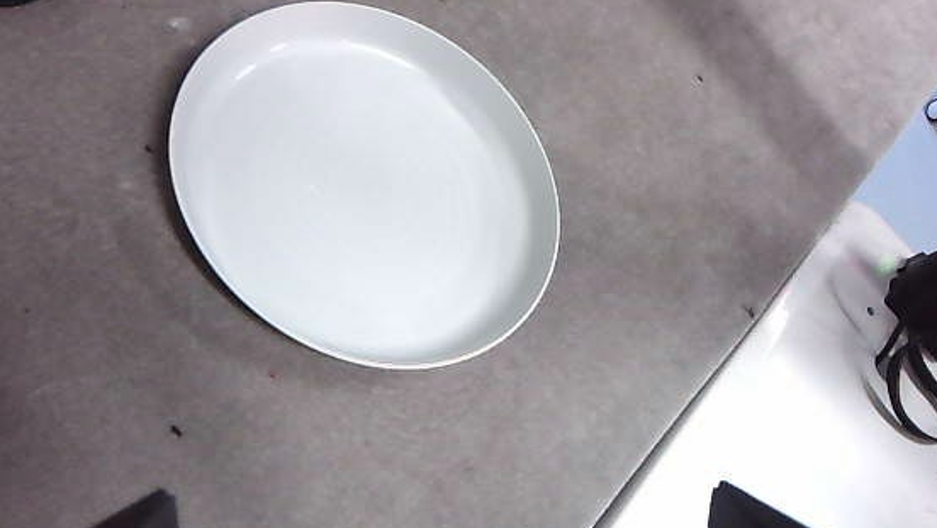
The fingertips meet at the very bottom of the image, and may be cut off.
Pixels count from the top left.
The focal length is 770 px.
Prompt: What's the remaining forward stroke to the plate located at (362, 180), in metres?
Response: Along where the gripper points, the separation between its tips and the plate located at (362, 180) is 0.259 m.

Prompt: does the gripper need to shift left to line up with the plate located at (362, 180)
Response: yes

